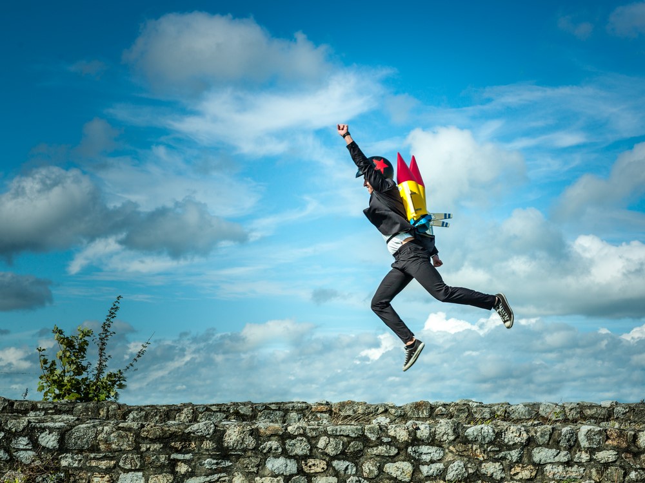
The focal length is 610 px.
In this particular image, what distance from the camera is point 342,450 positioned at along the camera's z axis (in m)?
6.24

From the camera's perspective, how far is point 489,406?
27.6 ft

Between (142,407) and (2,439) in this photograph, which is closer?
(2,439)

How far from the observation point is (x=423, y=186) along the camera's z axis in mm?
7570

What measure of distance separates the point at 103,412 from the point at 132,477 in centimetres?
267

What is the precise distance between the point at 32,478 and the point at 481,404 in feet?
18.6

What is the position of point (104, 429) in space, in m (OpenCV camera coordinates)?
(-2.24, 1.93, 6.28)

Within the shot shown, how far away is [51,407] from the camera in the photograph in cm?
898

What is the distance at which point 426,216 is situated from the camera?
24.3ft

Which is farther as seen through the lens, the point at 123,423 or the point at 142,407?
the point at 142,407

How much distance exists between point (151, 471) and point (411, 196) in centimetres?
419

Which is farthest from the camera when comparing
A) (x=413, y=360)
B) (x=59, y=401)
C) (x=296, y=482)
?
(x=59, y=401)

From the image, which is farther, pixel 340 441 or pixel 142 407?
pixel 142 407

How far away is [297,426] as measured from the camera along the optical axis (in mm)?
6289

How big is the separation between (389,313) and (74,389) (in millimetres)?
5787

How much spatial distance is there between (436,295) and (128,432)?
3.67 m

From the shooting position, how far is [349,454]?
20.5 feet

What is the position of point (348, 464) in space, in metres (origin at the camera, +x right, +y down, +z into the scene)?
(0.27, 2.27, 6.21)

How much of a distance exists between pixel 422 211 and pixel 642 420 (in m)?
4.72

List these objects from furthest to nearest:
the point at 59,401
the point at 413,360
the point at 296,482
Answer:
the point at 59,401 → the point at 413,360 → the point at 296,482

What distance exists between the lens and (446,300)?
7105 millimetres

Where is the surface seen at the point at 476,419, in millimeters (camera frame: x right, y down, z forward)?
(2054, 2381, 8148)

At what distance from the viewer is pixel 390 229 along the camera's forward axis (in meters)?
7.32
